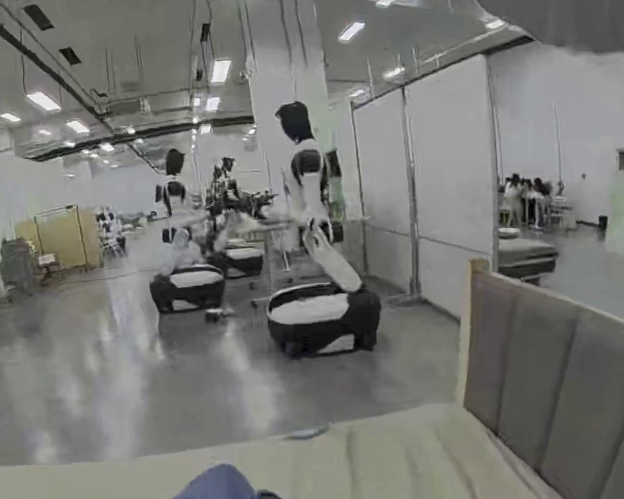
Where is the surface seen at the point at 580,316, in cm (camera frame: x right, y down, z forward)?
(46.8, 8.6, 57.4)

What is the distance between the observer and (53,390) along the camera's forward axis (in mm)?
2086

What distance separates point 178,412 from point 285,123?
1.778 meters

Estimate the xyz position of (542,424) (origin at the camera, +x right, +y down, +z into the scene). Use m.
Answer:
(0.469, 0.308, 0.634)

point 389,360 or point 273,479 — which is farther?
point 389,360

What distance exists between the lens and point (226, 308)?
3.583 metres

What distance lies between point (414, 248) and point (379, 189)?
75.0 centimetres

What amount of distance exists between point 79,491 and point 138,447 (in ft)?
3.279

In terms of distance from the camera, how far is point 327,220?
2.304 metres

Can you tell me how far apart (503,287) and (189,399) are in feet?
5.734

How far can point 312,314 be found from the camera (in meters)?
2.276

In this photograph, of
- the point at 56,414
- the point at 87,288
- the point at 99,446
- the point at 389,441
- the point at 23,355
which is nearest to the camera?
the point at 389,441

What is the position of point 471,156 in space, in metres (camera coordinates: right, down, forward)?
(1.018, -0.623, 2.365)

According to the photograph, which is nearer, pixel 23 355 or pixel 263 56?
pixel 23 355

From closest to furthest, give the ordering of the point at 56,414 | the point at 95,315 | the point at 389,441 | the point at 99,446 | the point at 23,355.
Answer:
1. the point at 389,441
2. the point at 99,446
3. the point at 56,414
4. the point at 23,355
5. the point at 95,315

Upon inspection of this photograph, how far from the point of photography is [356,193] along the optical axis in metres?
4.176

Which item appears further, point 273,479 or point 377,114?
point 377,114

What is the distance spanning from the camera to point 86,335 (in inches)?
124.69

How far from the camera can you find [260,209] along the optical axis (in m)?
2.142

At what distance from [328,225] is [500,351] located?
1.679 m

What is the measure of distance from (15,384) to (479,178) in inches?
139.17

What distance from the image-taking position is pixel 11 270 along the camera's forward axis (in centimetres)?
526.7

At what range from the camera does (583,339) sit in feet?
1.834
